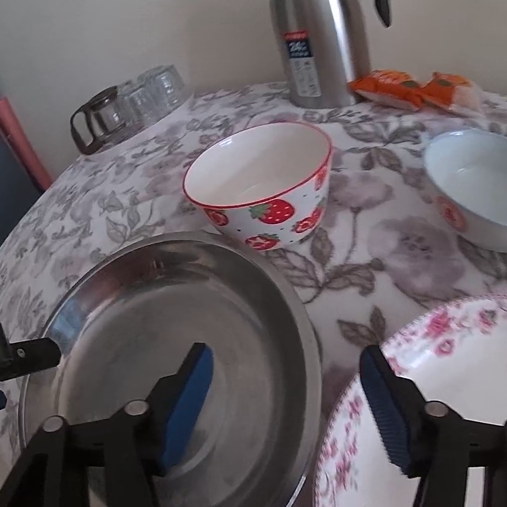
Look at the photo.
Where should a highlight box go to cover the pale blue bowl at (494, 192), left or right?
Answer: right
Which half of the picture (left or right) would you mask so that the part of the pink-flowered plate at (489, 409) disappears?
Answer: right
